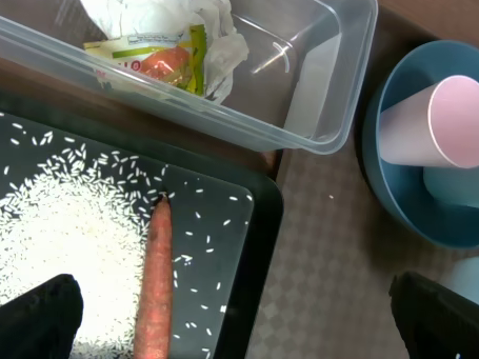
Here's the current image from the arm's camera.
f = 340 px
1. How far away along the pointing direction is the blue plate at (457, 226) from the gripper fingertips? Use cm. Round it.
Approximately 21 cm.
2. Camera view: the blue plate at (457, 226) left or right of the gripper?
Right.
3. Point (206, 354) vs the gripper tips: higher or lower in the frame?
Lower.
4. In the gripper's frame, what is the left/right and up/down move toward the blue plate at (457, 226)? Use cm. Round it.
23 cm right, then 13 cm down.
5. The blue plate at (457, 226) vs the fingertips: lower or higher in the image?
Higher.
